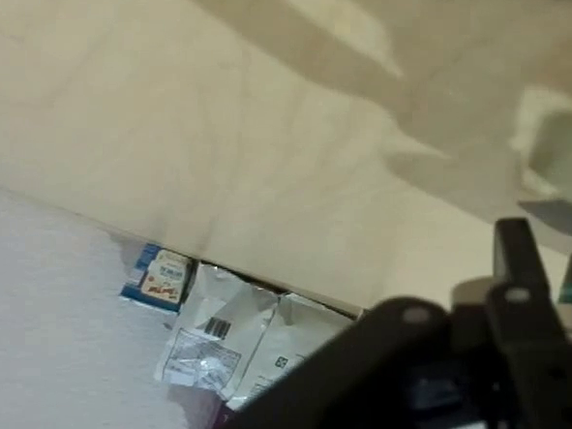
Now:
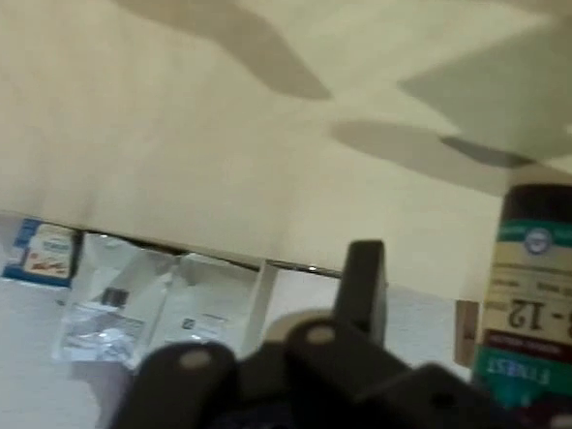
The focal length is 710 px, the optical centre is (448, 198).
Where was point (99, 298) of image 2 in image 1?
[203, 326]
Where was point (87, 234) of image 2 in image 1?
[200, 264]
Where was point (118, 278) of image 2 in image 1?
[223, 309]
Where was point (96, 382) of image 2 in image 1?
[189, 406]
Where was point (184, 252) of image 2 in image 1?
[285, 291]
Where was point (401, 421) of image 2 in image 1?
on the gripper
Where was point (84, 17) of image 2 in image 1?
[312, 106]
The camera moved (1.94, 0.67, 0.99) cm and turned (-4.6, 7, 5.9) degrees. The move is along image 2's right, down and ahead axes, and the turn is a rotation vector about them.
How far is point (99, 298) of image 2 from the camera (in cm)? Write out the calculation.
Same point in image 1: (203, 326)
Lens distortion: small
With the camera's turn undone = (203, 326) rotated by (4.6, -7, -5.9) degrees = (118, 303)
Shift in x = 118 - 99 = 19 px
Pixels from centre = 118 - 448 = -330 px
Depth = (focal length · move right - pixels from centre · move ahead) / shift = (710 · 1.94 - (-330) · 0.99) / 19 = (1377.4 - (-326.7)) / 19 = 1704.1 / 19 = 89.7 cm
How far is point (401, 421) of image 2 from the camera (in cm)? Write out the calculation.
Same point in image 1: it moves with the camera, so can't triangulate
Depth ≈ 8.8 cm
